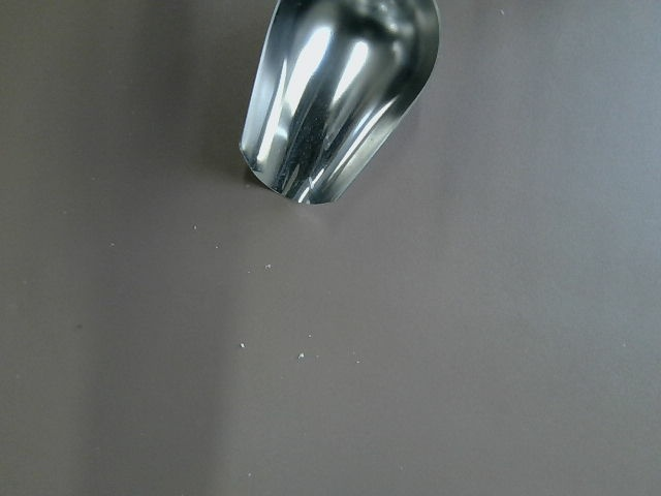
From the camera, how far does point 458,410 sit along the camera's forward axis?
0.324 metres

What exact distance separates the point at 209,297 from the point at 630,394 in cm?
29.6

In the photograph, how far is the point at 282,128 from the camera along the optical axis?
29.3cm

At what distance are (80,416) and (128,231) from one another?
12.6 centimetres

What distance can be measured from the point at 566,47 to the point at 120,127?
0.298 metres

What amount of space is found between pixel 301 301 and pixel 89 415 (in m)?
0.158

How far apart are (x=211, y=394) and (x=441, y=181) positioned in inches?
8.20

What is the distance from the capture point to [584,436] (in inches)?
12.94

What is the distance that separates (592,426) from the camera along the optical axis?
1.078ft

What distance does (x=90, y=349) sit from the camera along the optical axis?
1.025ft

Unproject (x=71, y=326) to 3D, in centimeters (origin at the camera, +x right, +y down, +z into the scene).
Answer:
(-17.0, 5.2, 31.1)

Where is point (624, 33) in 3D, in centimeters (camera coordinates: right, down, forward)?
(19.6, -14.3, 31.8)

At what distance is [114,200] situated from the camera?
1.015ft

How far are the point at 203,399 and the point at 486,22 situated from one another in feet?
1.022

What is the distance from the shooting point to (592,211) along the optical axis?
323 millimetres

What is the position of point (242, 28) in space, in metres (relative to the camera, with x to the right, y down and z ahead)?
(-0.058, -0.141, 0.308)

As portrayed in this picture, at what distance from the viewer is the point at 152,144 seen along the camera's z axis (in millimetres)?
309

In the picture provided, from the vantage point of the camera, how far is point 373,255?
318mm
